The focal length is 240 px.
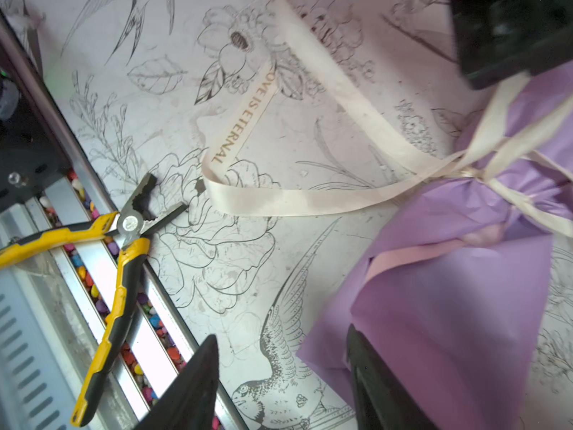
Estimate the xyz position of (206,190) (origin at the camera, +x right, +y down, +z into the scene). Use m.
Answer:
(-0.074, -0.021, 0.220)

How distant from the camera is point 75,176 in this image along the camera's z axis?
223 millimetres

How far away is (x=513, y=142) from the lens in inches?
6.42

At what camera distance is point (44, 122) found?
0.224m

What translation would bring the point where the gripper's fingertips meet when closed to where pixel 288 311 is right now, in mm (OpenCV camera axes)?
(3, 27, 107)

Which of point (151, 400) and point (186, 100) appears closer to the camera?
point (151, 400)

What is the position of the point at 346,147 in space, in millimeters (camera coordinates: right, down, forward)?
(57, -61, 232)

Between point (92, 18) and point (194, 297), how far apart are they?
297 mm

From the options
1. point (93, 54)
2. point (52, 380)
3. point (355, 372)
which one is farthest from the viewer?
point (93, 54)

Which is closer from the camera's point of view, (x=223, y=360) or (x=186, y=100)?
(x=223, y=360)

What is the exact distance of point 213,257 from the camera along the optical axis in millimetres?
209

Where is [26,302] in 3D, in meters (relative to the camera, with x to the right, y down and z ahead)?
(-0.210, 0.066, 0.194)

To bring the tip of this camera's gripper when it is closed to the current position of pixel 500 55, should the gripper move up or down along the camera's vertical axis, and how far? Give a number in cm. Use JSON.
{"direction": "up", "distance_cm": 10.9}

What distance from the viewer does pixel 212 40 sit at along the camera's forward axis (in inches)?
9.86

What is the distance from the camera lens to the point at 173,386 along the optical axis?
0.225 feet

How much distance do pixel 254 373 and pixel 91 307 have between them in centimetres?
14.2

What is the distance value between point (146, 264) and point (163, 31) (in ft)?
0.743

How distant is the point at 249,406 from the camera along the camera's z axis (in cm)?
18.9

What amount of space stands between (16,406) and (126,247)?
0.135 metres

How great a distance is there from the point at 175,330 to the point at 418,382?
0.174 metres

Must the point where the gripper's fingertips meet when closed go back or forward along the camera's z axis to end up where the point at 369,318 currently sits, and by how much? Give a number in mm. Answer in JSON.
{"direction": "forward", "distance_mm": 49}

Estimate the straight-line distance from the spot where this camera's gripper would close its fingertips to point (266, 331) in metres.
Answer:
0.113

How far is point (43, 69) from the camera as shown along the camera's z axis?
23.9 cm

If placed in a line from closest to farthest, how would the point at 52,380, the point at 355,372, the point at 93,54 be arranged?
the point at 355,372 → the point at 52,380 → the point at 93,54

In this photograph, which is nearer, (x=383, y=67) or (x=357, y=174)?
(x=357, y=174)

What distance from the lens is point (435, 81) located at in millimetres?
248

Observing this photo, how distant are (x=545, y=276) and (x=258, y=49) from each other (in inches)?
11.73
